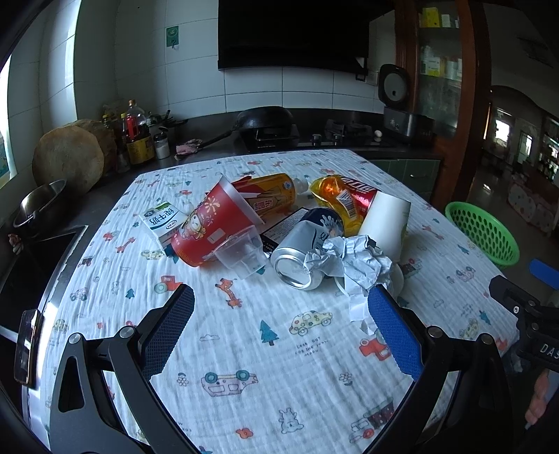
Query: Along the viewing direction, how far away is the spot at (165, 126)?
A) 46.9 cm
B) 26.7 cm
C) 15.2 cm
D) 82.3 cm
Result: D)
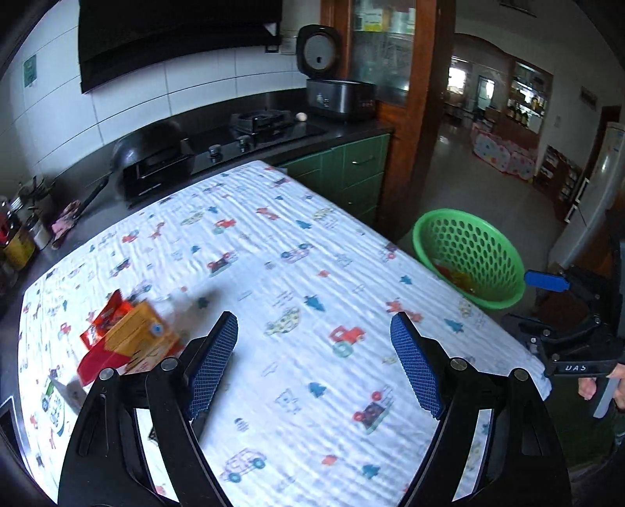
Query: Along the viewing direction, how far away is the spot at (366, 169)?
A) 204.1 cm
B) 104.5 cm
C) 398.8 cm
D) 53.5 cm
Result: B)
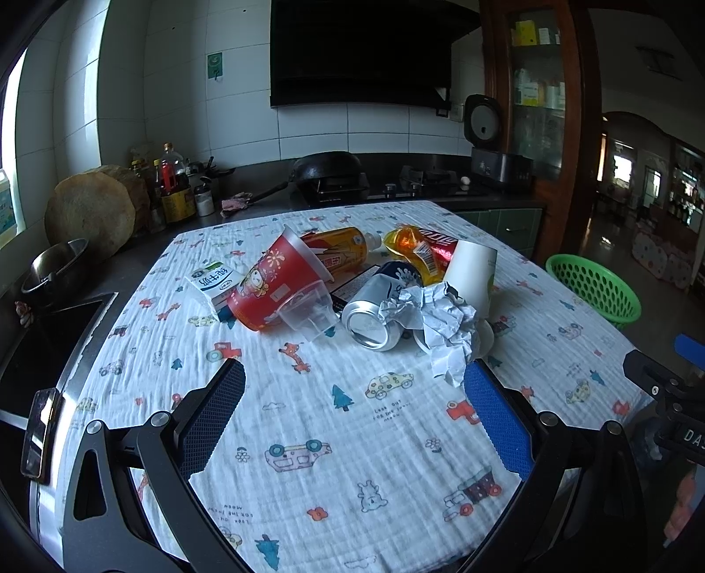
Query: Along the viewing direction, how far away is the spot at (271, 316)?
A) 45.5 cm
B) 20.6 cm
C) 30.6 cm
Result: C)
